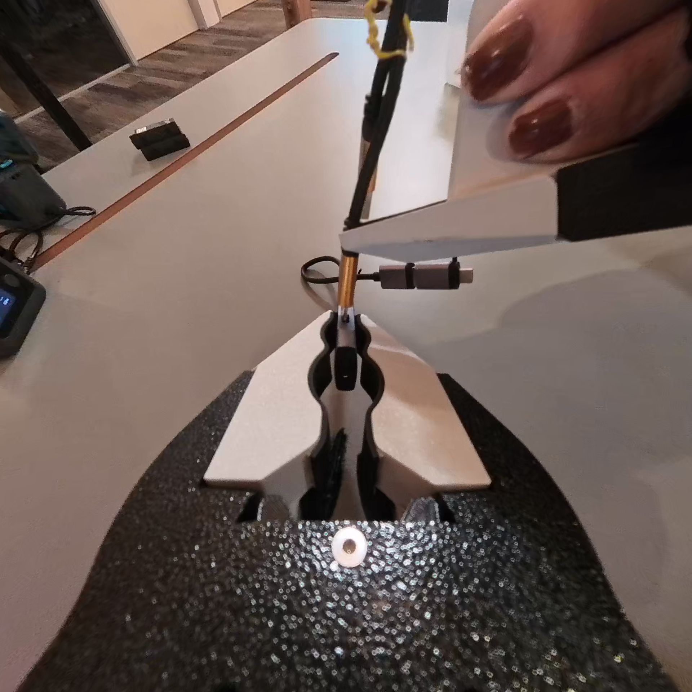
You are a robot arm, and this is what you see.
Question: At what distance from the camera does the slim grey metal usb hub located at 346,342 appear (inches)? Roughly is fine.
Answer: 4 in

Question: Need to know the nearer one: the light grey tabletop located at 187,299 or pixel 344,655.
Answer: pixel 344,655

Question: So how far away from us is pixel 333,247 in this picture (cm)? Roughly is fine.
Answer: 25 cm

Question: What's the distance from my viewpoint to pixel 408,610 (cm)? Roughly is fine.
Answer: 4 cm

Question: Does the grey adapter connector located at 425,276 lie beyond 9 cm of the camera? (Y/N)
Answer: Y

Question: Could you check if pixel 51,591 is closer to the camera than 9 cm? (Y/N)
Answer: N

